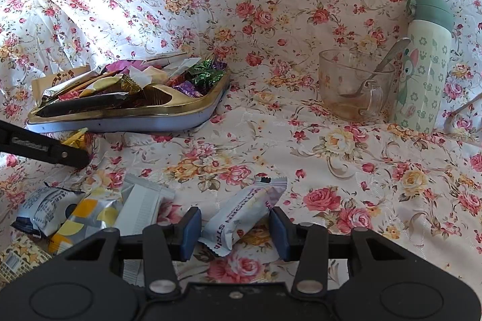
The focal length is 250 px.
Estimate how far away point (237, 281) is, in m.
0.130
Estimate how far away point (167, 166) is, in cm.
22.0
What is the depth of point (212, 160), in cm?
22.4
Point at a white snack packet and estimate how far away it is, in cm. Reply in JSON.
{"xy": [239, 214], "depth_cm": 12.8}
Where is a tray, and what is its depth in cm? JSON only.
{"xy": [170, 111], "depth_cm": 24.4}
